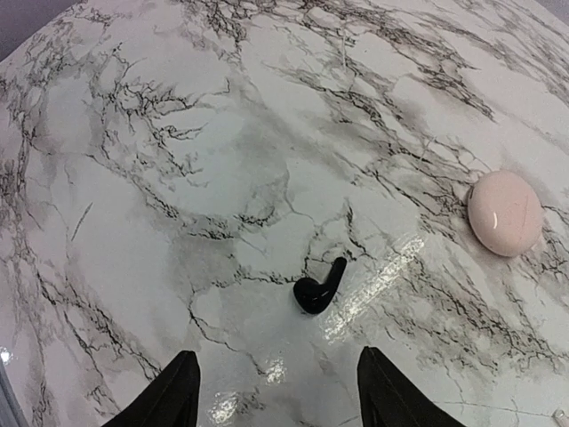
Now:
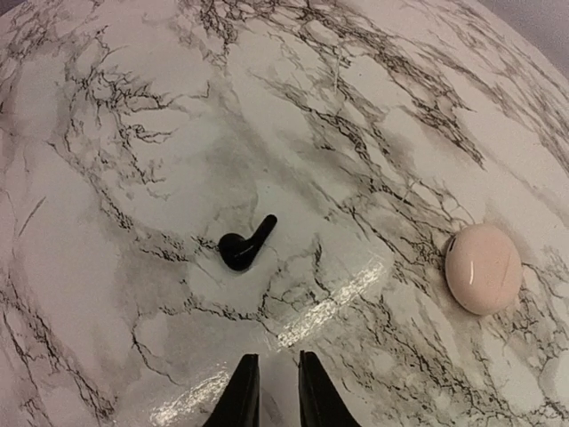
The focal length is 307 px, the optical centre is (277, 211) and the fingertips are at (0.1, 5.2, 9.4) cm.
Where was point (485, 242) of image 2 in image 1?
[504, 188]
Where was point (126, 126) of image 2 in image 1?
[159, 129]
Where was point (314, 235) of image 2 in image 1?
[344, 199]
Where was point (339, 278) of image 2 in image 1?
[371, 235]
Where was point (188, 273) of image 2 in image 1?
[235, 248]
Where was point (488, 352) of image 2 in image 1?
[521, 293]
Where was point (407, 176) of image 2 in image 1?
[422, 137]
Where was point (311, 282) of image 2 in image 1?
[347, 241]
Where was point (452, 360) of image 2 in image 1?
[487, 303]
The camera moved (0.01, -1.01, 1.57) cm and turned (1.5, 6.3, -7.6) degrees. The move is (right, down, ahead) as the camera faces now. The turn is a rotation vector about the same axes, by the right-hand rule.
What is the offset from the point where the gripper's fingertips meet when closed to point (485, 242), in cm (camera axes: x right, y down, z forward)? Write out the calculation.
Match in image 1: (504, 188)
Lens distortion: too large to triangulate
Depth ≈ 13.4 cm
Right of the camera ≈ 10.9 cm
Down from the camera ≈ 1.6 cm
From the fingertips = (right, down, depth) - fingertips = (10.9, 1.6, 13.4) - (0.1, 5.2, 9.4) = (10.8, -3.6, 4.0) cm
If I closed now, would that point be between the fingertips? no
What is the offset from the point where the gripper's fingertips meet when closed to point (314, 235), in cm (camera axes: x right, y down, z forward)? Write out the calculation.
Match in image 1: (344, 199)
Lens distortion: small
Corrected for the turn = (344, 199) rotated by (-1.5, -6.3, 7.6) degrees = (310, 214)
Parallax in y = 214 - 235 = -21 px
Pixels from centre = 214 - 211 = 3 px
Depth = (focal length × move down - pixels from centre × move ahead) / parallax = (307 × (-1.01) - 3 × 1.57) / (-21) = (-310.07 - 4.71) / (-21) = -314.78 / (-21) = 15.0 cm
Right of the camera = (x - centre x) × depth / focal length = (314 - 277) × 15.0 / 307 = 1.8 cm
Down from the camera = (y - centre y) × depth / focal length = (235 - 211) × 15.0 / 307 = 1.2 cm
From the fingertips = (right, down, depth) - fingertips = (1.8, 1.2, 15.0) - (0.1, 5.2, 9.4) = (1.7, -4.0, 5.6) cm
If I closed now, would that point be between the fingertips? no
